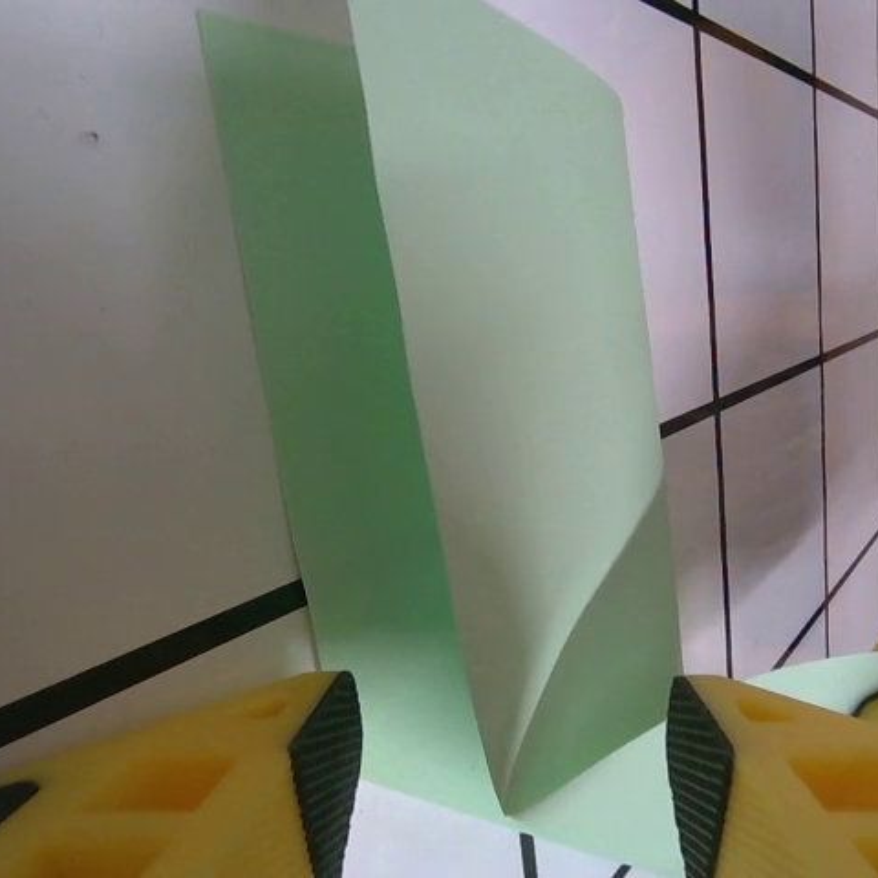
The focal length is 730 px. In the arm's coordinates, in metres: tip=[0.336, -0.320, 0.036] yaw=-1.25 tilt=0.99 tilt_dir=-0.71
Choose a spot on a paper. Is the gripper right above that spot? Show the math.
Paper: at (833, 685)
Spot straight below the gripper: (455, 689)
Offset right in the image ~ 0.075 m
Offset up in the image ~ -0.013 m
Image right, in the arm's axes = (cos(yaw), sin(yaw)) = (cos(-1.25), sin(-1.25)) = (0.315, -0.949)
Image up, in the arm's axes = (-sin(yaw), cos(yaw)) = (0.949, 0.315)
Move = offset right * image right + offset up * image up = 0.075 * (0.315, -0.949) + (-0.013) * (0.949, 0.315) = (0.011, -0.075) m
Target = tip + move = (0.336, -0.320) + (0.011, -0.075) = (0.347, -0.395) m
Length of the move = sqrt(0.011**2 + (-0.075)**2) = 0.076 m
Lined up (within 0.02 m)? 0.076 >= 0.02, so no
